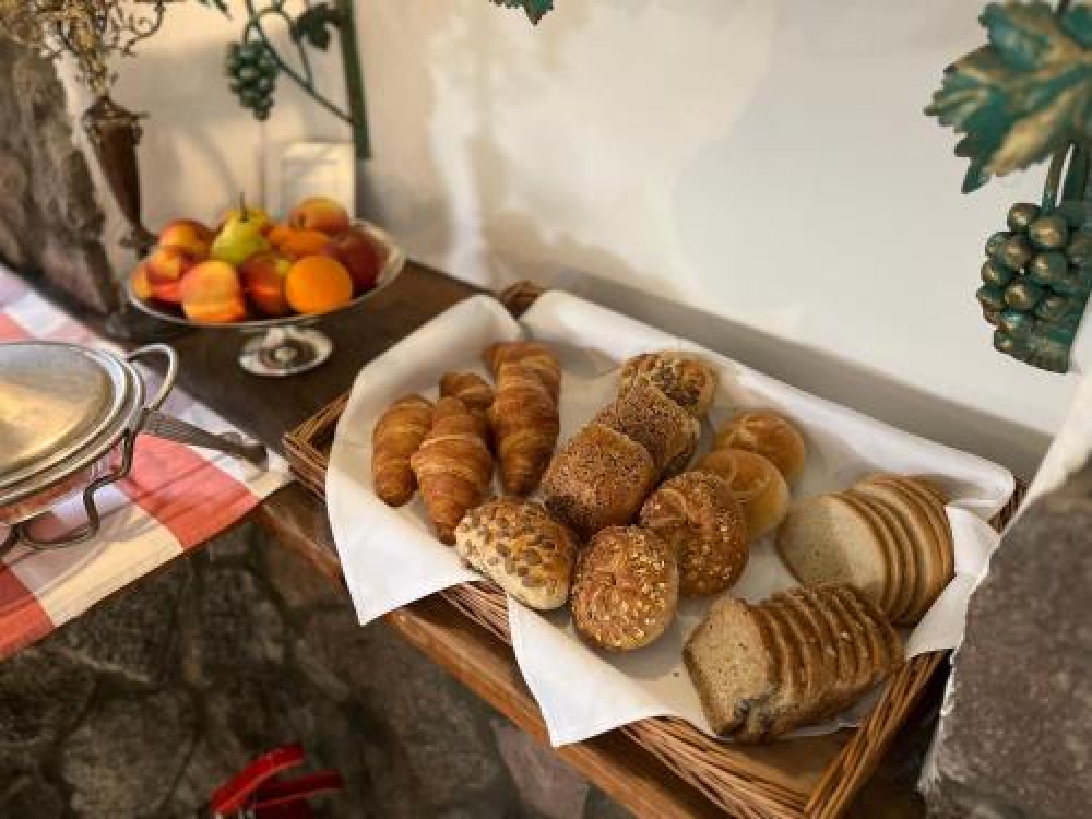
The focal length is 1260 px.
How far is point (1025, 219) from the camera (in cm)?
83.3
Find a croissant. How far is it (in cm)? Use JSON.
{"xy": [453, 466], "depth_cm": 100.5}
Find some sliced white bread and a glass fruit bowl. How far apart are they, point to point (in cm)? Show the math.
Sliced white bread: at (918, 542), depth ~ 93.3 cm
Glass fruit bowl: at (291, 328), depth ~ 127.2 cm
Offset across the image ~ 56.4 cm
Depth offset = 127.2 - 93.3 = 33.9 cm
Straight-line distance = sqrt(offset across the image**2 + depth offset**2) = sqrt(56.4**2 + 33.9**2) = 65.8 cm
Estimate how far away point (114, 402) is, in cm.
99.9
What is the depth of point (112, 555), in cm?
103.7
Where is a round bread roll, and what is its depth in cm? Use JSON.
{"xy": [625, 588], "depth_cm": 89.8}
